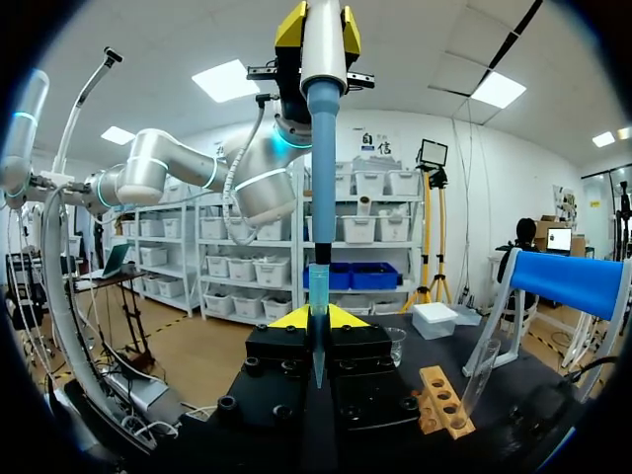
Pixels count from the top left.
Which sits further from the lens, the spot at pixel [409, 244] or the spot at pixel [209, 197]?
the spot at pixel [209, 197]

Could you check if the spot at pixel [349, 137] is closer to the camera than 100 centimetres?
no

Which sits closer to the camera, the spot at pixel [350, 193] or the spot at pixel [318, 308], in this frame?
the spot at pixel [318, 308]

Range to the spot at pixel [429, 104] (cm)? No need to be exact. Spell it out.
two hundred centimetres

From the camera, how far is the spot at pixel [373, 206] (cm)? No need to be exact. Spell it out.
two hundred fifteen centimetres

